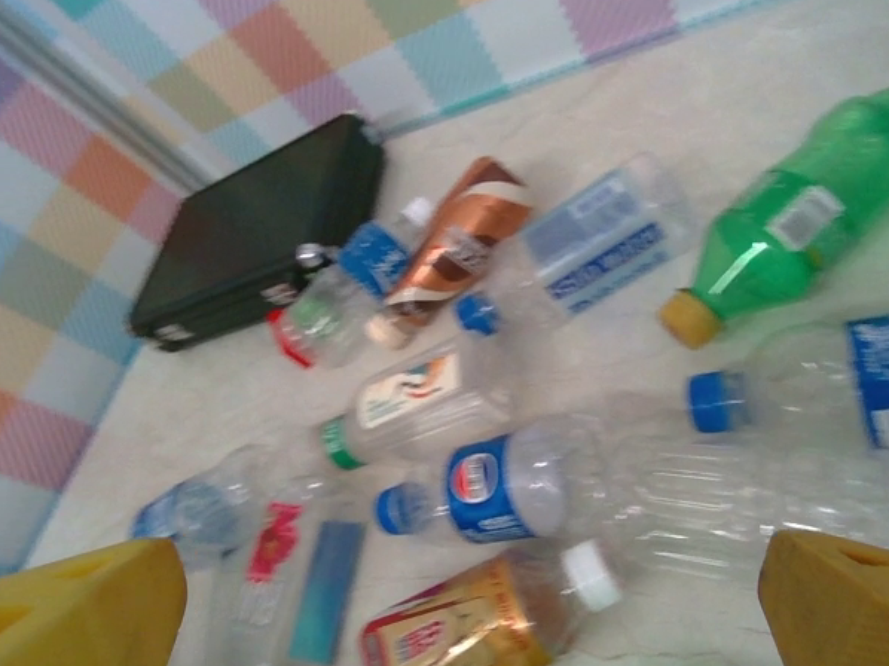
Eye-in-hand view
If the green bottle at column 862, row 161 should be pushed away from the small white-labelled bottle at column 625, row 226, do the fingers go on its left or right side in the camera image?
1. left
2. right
1
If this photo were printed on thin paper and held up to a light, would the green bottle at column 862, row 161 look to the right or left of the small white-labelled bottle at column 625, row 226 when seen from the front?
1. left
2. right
2
